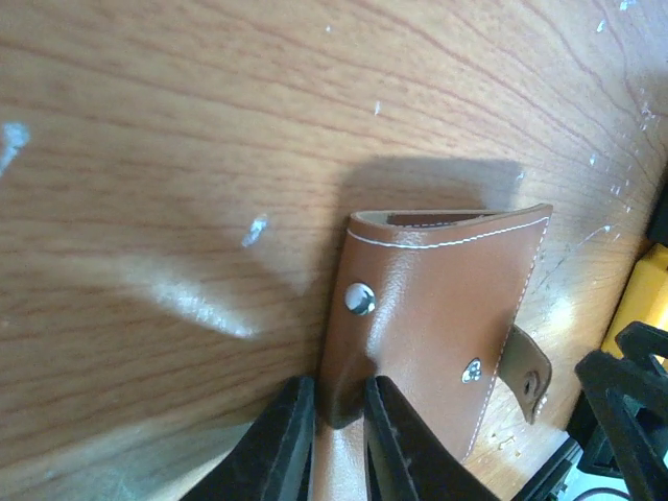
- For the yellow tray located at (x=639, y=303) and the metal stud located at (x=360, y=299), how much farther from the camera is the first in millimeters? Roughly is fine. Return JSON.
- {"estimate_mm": 250}
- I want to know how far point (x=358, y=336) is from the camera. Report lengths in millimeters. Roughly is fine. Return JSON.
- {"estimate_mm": 86}
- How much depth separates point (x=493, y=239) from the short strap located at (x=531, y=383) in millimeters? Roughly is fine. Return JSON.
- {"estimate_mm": 31}
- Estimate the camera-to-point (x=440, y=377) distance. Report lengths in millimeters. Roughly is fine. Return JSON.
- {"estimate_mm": 116}
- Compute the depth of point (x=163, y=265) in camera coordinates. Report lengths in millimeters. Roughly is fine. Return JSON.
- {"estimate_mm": 63}
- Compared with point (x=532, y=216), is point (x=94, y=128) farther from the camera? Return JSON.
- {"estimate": false}
